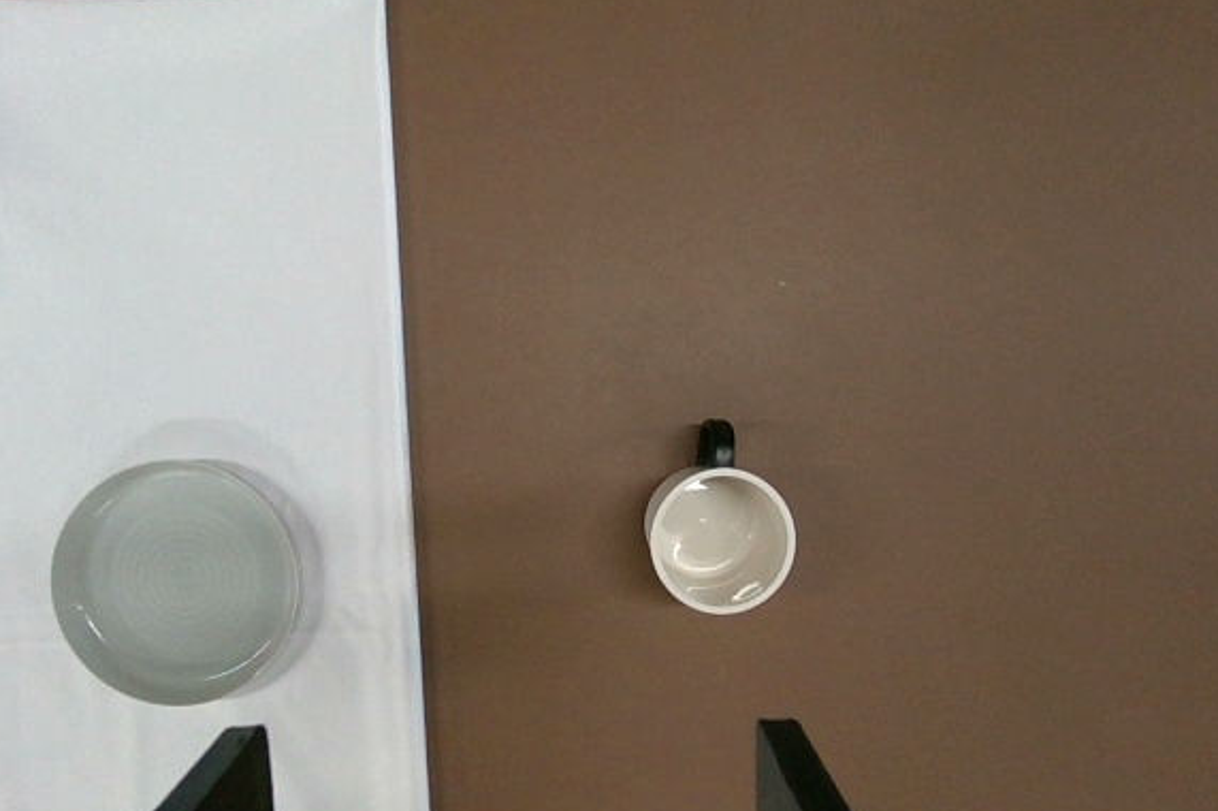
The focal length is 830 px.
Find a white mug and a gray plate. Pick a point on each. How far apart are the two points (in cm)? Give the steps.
White mug: pixel (722, 541), depth ~ 61.5 cm
Gray plate: pixel (175, 581), depth ~ 62.2 cm
Difference across the image ~ 41.2 cm
Depth difference = 62.2 - 61.5 = 0.7 cm
Straight-line distance = sqrt(difference across the image**2 + depth difference**2) = sqrt(41.2**2 + 0.7**2) = 41.2 cm
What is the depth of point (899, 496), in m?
0.62
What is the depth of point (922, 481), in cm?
61.9
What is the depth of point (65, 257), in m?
0.62
